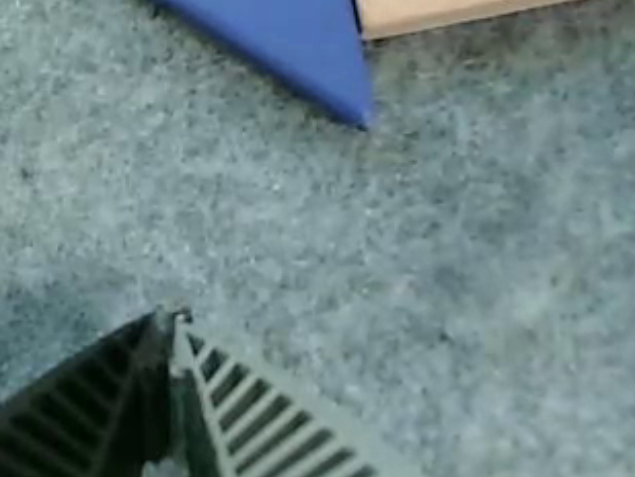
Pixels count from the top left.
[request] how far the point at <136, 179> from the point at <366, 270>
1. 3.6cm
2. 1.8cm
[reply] 1
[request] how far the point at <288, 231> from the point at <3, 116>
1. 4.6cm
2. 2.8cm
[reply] 1
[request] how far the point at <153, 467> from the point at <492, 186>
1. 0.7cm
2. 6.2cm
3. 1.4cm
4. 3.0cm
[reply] 2
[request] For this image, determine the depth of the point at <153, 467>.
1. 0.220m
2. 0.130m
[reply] 2
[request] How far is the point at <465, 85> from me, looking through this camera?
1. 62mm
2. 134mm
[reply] 2
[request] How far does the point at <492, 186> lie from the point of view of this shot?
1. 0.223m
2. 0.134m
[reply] 2
